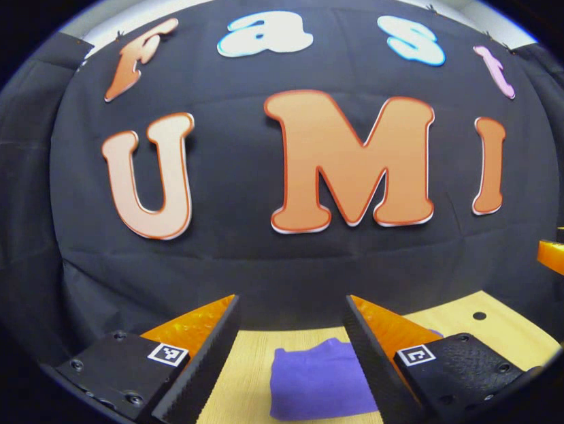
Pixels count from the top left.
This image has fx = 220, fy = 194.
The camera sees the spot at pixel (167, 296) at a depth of 31 cm.
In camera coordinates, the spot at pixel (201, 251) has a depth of 29 cm.
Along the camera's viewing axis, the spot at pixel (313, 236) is 30 cm out.
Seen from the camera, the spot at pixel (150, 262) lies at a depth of 30 cm.
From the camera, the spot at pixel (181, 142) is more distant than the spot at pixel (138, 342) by 20 cm.
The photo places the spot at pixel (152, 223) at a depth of 28 cm.
